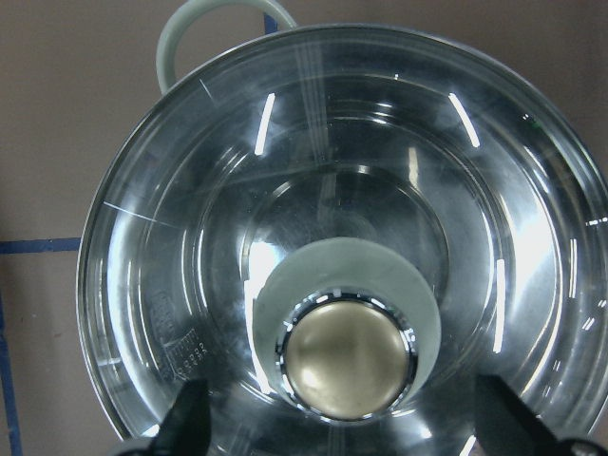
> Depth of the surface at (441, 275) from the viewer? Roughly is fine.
The surface at (441, 275) sits about 27 cm away.
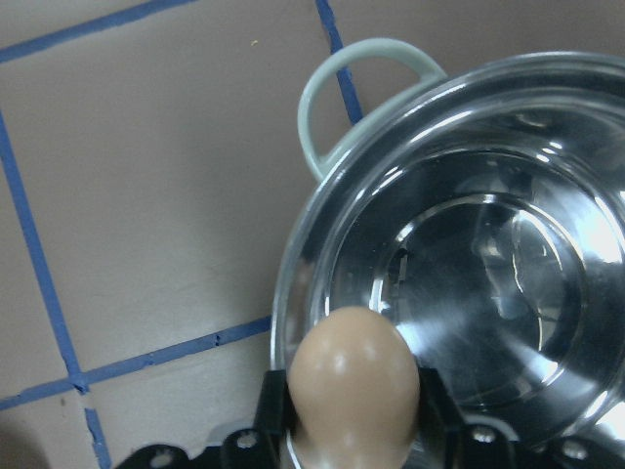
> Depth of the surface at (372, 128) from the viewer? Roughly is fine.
The surface at (372, 128) sits about 19 cm away.
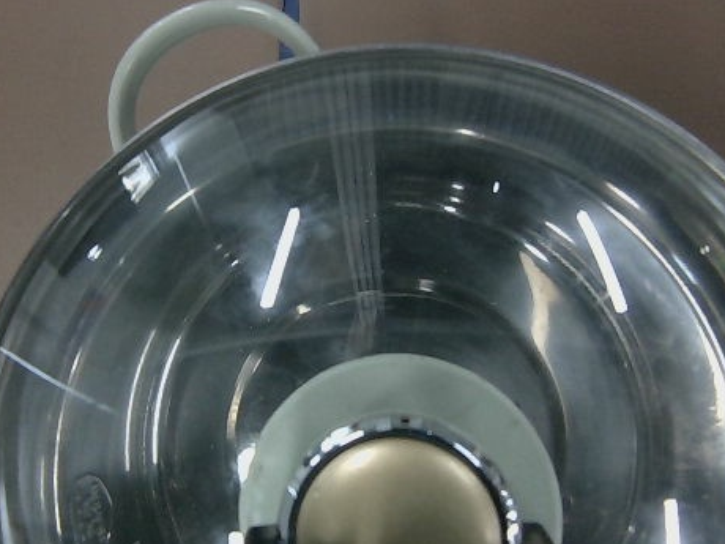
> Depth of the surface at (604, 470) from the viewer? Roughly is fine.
The surface at (604, 470) sits about 27 cm away.
